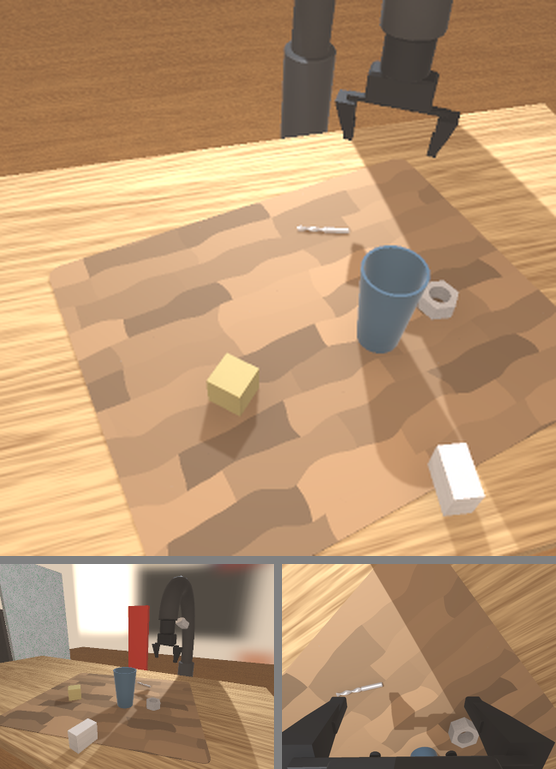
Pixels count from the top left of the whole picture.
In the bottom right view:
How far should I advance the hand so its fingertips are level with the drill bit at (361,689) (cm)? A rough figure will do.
10
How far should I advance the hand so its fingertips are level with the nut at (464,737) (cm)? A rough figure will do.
10
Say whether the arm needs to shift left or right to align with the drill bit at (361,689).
left
